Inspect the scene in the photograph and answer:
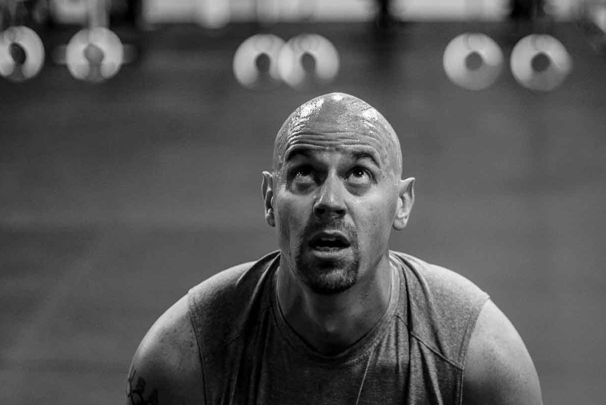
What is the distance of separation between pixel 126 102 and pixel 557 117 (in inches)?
104

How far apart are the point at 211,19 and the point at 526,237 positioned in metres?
7.02

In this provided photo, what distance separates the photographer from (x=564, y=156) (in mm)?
5873

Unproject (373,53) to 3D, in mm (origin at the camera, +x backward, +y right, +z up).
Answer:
(-8654, 529, 1118)

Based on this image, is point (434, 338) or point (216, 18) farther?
point (216, 18)

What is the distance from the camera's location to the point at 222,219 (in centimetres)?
505

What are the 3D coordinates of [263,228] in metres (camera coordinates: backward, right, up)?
(-4.89, -0.17, -0.11)

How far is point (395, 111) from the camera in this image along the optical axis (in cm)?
681

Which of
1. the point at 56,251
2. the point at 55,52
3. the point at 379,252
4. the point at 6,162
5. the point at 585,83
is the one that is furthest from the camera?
the point at 55,52

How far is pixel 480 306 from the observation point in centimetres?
167

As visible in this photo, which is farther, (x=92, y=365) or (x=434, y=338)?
(x=92, y=365)

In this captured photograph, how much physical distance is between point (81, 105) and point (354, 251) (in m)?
5.90

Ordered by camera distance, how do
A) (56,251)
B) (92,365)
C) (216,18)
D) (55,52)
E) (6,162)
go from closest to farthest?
1. (92,365)
2. (56,251)
3. (6,162)
4. (55,52)
5. (216,18)

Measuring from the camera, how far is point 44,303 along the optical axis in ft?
13.4

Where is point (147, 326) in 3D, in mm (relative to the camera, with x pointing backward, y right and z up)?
(-3870, -523, -416)

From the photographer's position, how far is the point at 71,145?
636 centimetres

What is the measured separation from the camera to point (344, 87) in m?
7.38

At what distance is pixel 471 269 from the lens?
4343 millimetres

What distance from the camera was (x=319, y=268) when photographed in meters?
1.51

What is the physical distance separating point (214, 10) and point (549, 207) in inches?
265

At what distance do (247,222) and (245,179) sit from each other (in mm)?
681

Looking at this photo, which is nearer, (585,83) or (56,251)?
(56,251)

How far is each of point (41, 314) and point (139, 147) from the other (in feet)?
7.90
